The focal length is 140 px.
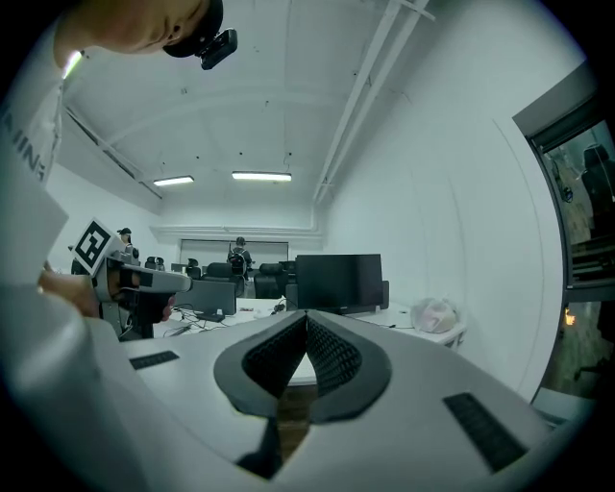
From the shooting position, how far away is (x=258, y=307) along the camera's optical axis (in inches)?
47.18

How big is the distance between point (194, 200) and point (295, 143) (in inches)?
132.93

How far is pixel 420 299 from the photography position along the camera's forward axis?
97.1 cm

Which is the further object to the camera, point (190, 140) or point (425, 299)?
point (190, 140)

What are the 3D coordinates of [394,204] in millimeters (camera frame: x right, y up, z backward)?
(901, 407, -1349)

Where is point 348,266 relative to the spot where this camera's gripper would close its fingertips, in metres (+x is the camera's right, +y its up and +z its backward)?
(0.283, -0.104, -0.848)

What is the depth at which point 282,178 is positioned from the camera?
270.1 cm

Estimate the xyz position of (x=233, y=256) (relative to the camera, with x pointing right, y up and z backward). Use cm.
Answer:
(-138.7, -23.9, -257.4)

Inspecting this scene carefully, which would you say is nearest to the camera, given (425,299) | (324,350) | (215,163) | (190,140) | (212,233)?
(324,350)

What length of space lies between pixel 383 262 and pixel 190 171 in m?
4.668

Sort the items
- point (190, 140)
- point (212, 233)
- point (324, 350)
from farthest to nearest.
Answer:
point (212, 233), point (190, 140), point (324, 350)

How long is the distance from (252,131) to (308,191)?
2123mm

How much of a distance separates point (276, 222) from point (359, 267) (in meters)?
3.134

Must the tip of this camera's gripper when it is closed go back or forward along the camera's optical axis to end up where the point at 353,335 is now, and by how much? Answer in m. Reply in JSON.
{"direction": "back", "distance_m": 0.029}

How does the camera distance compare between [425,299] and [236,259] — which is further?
[236,259]

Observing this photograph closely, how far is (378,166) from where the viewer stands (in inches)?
62.44

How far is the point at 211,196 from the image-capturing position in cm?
366.4

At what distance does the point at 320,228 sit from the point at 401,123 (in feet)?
10.182

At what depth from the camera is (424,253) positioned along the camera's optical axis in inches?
38.40

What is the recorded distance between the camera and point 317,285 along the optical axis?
90.8 centimetres

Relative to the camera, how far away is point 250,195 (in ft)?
12.399

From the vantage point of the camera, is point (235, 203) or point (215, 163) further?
point (235, 203)

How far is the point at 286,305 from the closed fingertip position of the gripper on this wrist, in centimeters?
98.4

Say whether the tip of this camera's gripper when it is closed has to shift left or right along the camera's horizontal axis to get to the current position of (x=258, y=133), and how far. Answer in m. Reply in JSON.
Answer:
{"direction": "left", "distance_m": 0.885}

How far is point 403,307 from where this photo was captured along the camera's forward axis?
1.057 metres

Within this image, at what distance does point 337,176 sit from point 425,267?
9.047ft

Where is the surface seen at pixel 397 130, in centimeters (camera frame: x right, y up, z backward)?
(93.0, 117.3, -113.5)
